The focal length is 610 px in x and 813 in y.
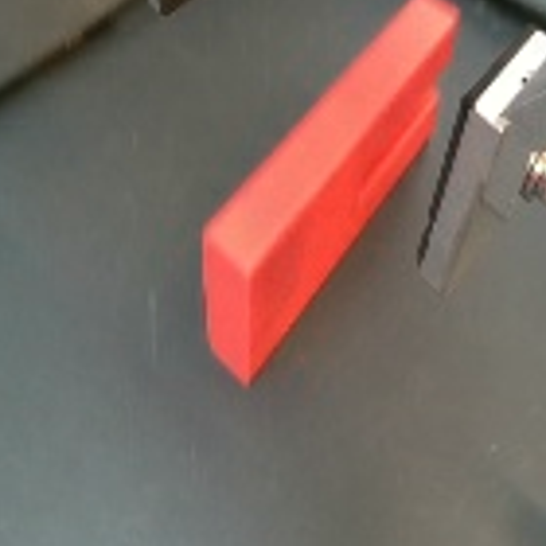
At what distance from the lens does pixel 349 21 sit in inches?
9.82

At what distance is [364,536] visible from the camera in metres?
0.156

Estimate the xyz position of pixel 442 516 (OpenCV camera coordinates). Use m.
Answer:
(0.043, 0.046, 0.158)

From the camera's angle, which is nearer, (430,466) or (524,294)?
(430,466)

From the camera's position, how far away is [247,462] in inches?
6.40

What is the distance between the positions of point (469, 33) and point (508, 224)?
0.077 metres

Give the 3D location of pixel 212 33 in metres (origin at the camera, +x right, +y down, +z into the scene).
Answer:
(-0.024, -0.073, 0.242)

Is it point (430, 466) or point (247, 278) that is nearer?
point (247, 278)

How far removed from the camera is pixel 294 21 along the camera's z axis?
24.7 centimetres

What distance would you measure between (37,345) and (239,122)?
0.298ft

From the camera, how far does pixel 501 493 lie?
0.162m

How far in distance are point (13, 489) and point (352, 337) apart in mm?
97

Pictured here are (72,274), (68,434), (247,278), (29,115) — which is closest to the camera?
(247,278)

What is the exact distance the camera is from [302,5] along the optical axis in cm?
25.3

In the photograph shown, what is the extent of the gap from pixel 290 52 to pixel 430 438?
0.416 feet

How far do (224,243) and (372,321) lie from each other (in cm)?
6.0

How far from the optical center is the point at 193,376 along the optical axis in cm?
17.3

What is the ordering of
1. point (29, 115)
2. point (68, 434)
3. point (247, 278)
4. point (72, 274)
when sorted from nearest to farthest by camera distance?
1. point (247, 278)
2. point (68, 434)
3. point (72, 274)
4. point (29, 115)

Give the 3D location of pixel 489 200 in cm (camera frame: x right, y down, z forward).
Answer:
(4.0, -1.0, 11.2)

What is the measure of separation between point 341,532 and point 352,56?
0.141 metres

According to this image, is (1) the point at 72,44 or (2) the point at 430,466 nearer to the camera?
(2) the point at 430,466

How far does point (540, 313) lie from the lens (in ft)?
0.616

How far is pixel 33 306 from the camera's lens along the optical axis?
0.595 ft
